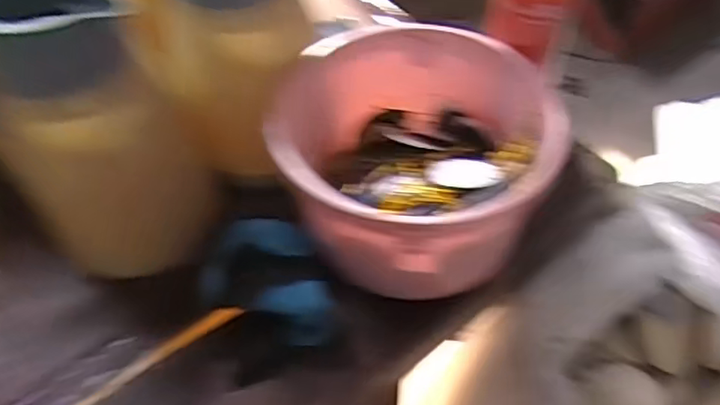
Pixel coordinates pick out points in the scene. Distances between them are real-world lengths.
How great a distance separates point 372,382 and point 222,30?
30.9 cm

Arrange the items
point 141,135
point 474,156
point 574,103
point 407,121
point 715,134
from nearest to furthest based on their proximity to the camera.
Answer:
point 141,135 → point 474,156 → point 407,121 → point 715,134 → point 574,103

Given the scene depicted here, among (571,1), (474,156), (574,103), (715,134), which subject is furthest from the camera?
(571,1)

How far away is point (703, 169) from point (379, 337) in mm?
1277

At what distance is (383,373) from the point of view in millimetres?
500

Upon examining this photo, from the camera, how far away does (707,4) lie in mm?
2146

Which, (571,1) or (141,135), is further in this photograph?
(571,1)

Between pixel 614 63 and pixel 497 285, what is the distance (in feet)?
5.932

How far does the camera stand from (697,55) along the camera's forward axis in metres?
2.049

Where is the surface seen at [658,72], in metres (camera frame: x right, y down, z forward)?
(1.041, -0.453, 1.978)

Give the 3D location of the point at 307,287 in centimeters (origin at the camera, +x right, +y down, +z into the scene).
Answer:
(-4.1, 6.9, 48.3)

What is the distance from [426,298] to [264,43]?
24.6 centimetres

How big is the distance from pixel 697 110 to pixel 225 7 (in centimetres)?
142.5

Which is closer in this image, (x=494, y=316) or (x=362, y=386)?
(x=362, y=386)

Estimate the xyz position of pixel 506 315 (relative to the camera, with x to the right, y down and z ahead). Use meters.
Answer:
(0.135, 0.104, 0.533)

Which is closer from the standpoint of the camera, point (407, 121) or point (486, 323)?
point (486, 323)

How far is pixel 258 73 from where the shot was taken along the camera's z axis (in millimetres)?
485

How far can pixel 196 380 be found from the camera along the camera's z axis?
0.491 metres

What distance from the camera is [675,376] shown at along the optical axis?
60.0 cm

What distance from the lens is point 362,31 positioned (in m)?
0.529

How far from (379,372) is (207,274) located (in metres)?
0.162

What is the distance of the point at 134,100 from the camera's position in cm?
44.4

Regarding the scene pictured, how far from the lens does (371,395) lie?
50.0 cm
